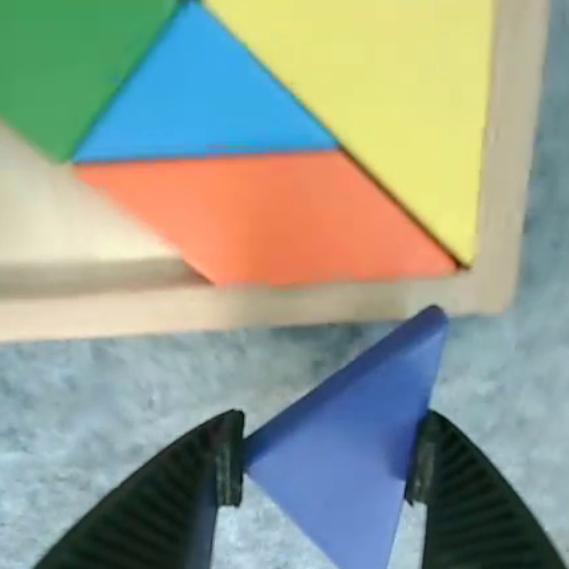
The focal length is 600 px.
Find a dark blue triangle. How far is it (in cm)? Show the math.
Pixel: (344, 451)
Edges: (273, 420), (411, 456)
Span in pixels = sqrt((411 - 273)**2 + (456 - 420)**2) = 143 px
True span ~ 2.8 cm
Depth = focal length * true span / span in pixels = 600 * 2.8 / 143 = 11.7 cm
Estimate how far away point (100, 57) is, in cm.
10.2
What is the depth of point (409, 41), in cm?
10.7
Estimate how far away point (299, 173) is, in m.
0.114
